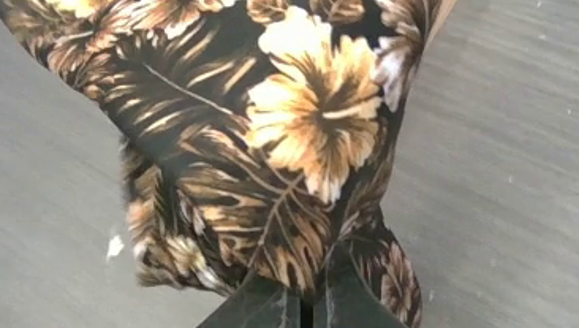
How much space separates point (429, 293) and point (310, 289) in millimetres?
264

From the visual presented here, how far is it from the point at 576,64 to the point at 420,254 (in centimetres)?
14.6

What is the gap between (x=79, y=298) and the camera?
16.50 inches

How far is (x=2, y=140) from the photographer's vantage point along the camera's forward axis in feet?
1.621

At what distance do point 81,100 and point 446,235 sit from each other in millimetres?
274

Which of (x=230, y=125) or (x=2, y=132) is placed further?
(x=2, y=132)

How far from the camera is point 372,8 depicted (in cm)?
13.4

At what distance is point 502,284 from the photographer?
1.146 ft

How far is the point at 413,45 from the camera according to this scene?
13.9cm

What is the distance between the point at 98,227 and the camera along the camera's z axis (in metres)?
0.438

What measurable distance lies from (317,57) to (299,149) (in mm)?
20

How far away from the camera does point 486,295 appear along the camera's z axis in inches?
13.73

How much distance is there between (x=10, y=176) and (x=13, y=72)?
0.295 feet

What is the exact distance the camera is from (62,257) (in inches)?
17.18

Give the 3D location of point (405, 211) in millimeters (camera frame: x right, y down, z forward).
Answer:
(66, 27, 382)

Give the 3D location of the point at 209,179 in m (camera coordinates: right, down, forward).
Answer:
(-0.014, 0.003, 0.121)

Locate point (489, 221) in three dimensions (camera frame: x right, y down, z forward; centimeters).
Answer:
(10.9, 3.1, 36.6)

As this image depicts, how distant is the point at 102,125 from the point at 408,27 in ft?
1.208

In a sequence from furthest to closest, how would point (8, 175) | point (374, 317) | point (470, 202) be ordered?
1. point (8, 175)
2. point (470, 202)
3. point (374, 317)

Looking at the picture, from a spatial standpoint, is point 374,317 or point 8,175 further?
point 8,175

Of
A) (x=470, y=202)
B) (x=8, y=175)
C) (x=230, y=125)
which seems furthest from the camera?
(x=8, y=175)

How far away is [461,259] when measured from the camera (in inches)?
14.21
